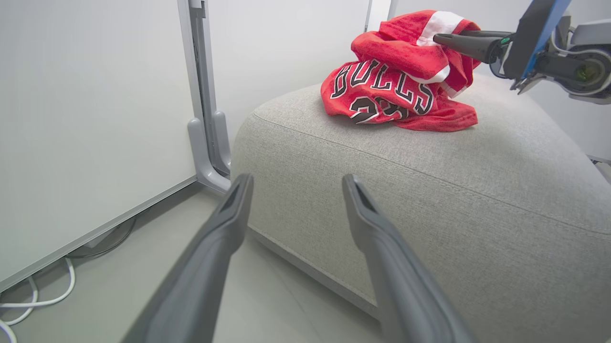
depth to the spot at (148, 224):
0.600 m.
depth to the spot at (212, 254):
0.070 m.
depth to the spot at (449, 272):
0.259 m.
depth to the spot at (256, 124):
0.395 m.
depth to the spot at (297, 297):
0.469 m.
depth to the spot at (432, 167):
0.269 m.
